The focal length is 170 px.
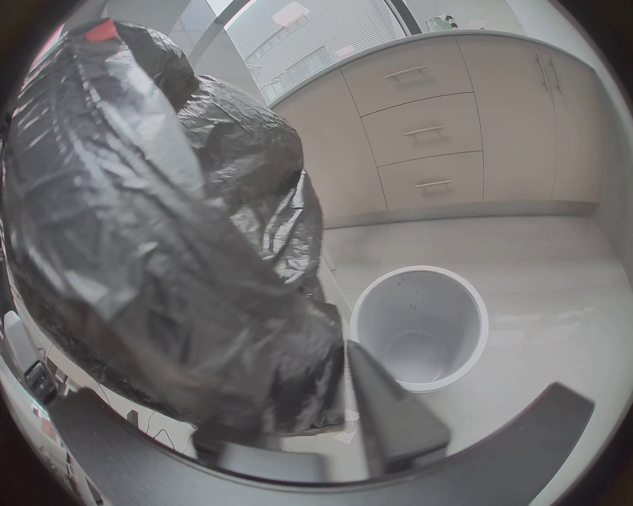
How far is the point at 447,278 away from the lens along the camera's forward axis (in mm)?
276

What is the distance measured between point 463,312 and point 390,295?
0.154 metres

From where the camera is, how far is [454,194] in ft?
1.959

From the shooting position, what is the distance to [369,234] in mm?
924

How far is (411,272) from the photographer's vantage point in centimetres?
32.5

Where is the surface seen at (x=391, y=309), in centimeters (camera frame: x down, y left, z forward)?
(13.2, -17.5, 37.2)

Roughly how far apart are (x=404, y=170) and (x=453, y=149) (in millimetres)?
219

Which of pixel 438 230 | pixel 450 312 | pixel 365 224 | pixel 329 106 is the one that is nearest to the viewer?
pixel 450 312

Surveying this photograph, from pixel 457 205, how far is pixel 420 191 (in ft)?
0.694

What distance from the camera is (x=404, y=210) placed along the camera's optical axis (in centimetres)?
80.0

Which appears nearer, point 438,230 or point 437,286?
point 437,286

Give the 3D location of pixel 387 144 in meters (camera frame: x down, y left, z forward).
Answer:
(-0.444, -0.285, 0.596)

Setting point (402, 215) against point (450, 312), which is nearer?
point (450, 312)

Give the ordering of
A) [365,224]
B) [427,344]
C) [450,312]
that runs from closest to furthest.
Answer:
[450,312], [427,344], [365,224]

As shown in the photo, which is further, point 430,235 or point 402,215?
point 402,215

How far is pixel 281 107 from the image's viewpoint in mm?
642

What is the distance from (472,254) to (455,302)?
427 millimetres

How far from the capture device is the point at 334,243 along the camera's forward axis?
994 mm

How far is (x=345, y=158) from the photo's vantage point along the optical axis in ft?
2.359

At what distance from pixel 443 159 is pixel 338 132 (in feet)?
1.481

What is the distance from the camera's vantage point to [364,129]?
1.944 ft

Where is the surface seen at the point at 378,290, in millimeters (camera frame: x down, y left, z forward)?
(76, -127, 339)

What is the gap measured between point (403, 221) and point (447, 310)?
67.8 cm
